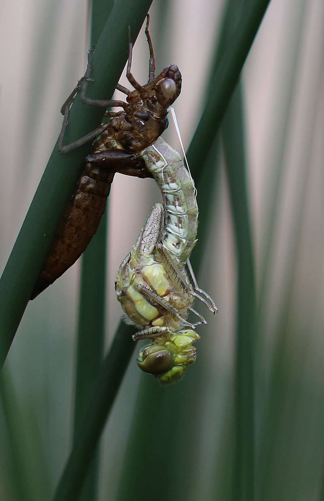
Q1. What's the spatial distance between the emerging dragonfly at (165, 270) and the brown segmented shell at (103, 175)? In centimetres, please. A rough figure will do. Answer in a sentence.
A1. A straight line from the emerging dragonfly at (165, 270) to the brown segmented shell at (103, 175) would be 2 centimeters long.

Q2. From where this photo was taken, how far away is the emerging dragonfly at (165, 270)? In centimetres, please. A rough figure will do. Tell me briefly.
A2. The depth of the emerging dragonfly at (165, 270) is 10 centimeters.

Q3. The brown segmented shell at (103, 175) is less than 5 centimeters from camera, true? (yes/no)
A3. No

